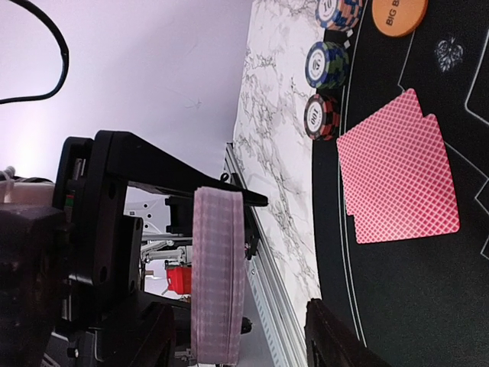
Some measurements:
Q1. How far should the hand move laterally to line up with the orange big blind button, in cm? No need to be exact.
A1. right 10

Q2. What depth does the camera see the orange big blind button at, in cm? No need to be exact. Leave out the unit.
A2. 12

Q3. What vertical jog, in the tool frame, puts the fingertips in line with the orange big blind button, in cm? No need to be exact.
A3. up 13

